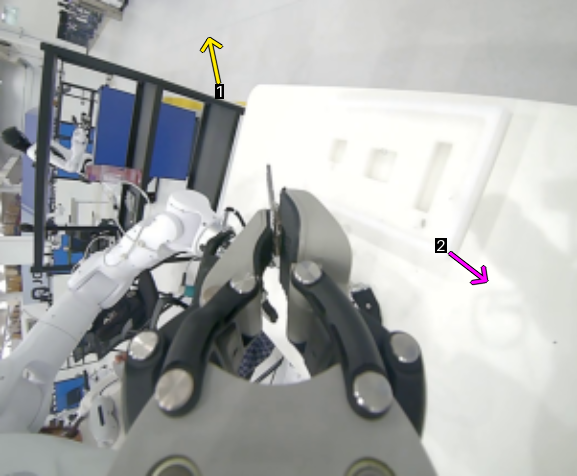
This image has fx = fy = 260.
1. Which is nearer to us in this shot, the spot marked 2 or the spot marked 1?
spot marked 2
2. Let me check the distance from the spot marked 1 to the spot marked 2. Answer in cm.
271.7
